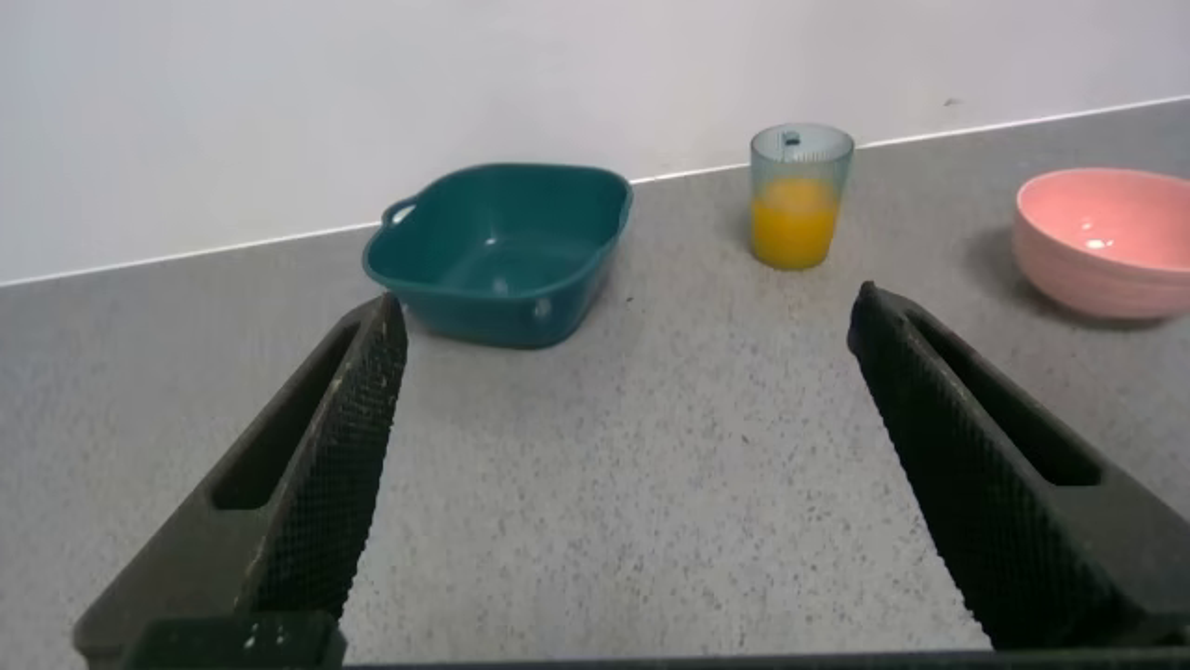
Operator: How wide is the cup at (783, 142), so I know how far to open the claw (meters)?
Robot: 0.072 m
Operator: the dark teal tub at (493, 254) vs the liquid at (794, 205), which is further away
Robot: the dark teal tub
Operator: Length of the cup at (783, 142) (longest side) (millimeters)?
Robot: 130 mm
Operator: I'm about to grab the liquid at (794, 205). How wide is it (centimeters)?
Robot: 6.7 cm
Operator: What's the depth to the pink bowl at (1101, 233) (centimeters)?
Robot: 49.4 cm
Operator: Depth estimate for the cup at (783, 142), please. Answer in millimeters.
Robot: 541 mm
